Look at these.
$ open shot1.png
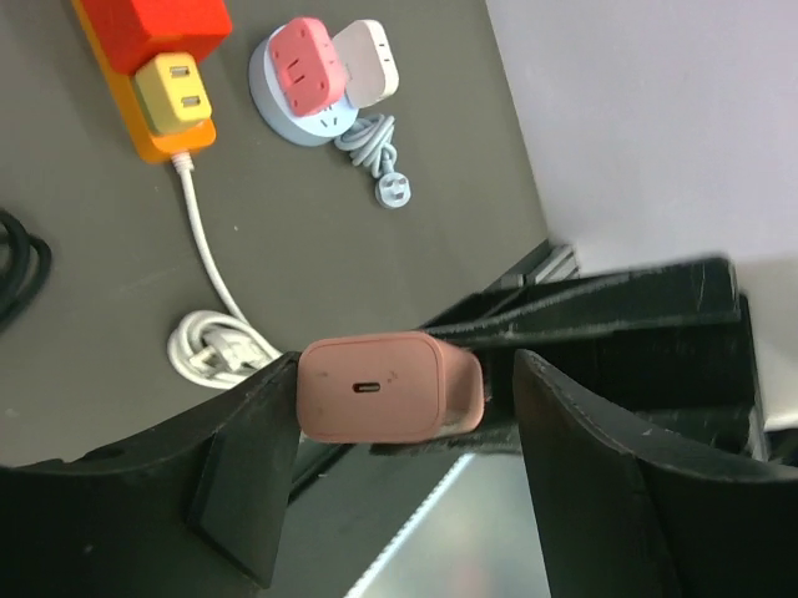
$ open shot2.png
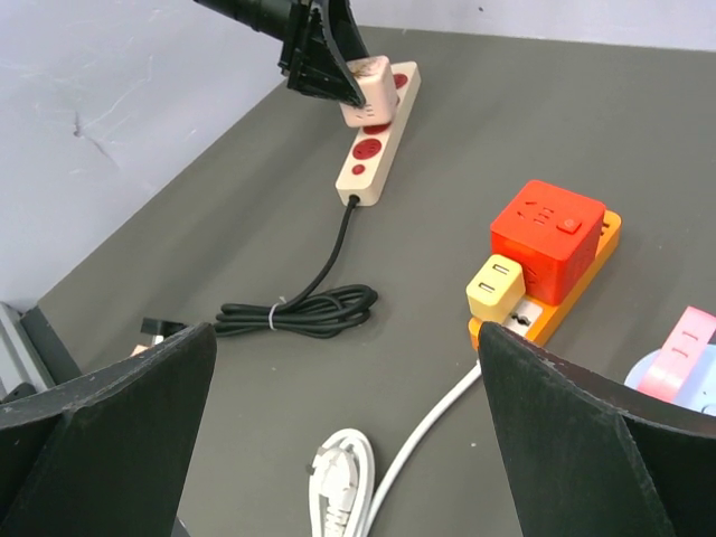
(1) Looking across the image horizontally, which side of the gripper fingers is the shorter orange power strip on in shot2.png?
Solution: Right.
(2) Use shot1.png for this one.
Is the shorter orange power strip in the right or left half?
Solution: Left.
